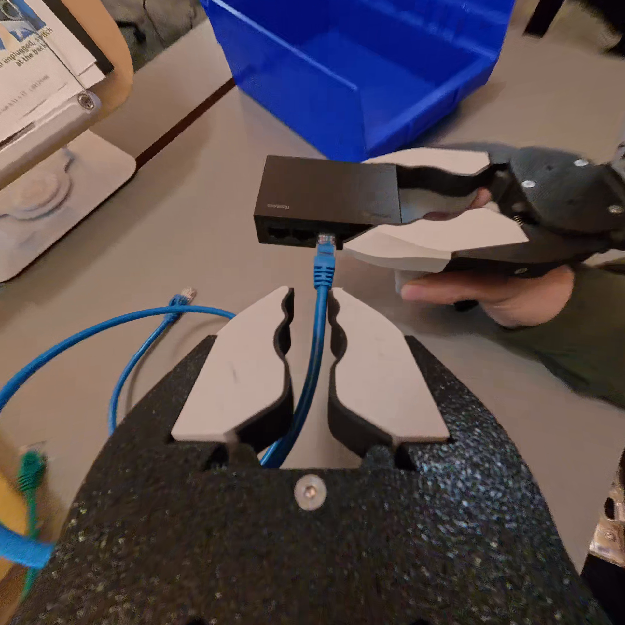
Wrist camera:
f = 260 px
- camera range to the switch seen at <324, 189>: 155 millimetres
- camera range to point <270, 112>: 373 millimetres
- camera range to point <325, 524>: 45 millimetres
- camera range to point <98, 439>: 234 millimetres
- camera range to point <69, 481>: 224 millimetres
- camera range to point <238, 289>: 278 millimetres
